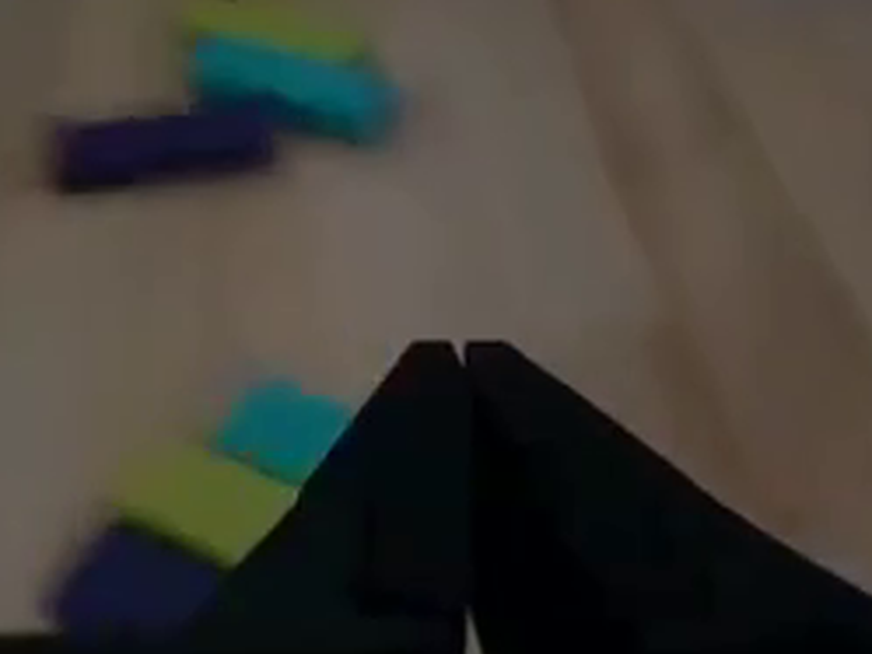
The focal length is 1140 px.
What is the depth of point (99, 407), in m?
0.30
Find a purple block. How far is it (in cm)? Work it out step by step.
Position in the image: (197, 145)
Edges: (56, 159), (272, 137)
Size in pixels = √((272 − 56)² + (159 − 137)²) = 217 px
Physical size ≈ 7.1 cm
Depth = focal length × physical size ÷ size in pixels = 1140 × 7.1 ÷ 217 = 37.3 cm
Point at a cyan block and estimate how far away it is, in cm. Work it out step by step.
Position in the image: (281, 428)
Edges: (263, 469), (300, 390)
Size in pixels = √((300 − 263)² + (469 − 390)²) = 87 px
Physical size ≈ 2.2 cm
Depth = focal length × physical size ÷ size in pixels = 1140 × 2.2 ÷ 87 = 28.8 cm
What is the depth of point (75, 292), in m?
0.34
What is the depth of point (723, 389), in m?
0.30
